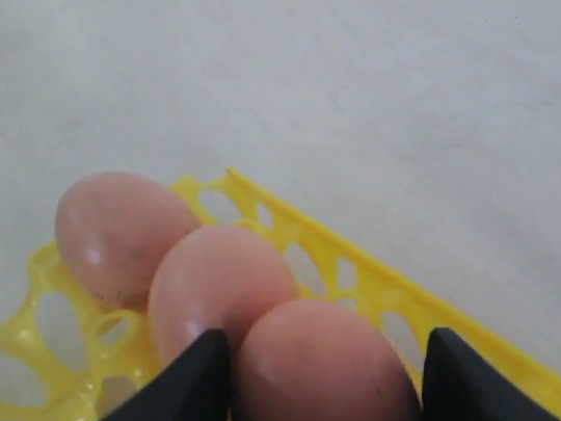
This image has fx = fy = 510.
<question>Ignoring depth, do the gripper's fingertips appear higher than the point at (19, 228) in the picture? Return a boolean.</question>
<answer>False</answer>
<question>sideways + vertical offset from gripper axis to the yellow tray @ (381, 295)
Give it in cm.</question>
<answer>2.1 centimetres right, then 2.3 centimetres down</answer>
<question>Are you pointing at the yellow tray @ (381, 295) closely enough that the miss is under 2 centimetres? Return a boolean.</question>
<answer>False</answer>
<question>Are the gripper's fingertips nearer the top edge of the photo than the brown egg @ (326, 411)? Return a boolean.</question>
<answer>True</answer>
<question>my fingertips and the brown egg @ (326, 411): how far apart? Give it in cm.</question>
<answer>About 2.4 centimetres</answer>
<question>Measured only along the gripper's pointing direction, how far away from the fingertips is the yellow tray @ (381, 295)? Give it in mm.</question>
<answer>About 77 millimetres</answer>
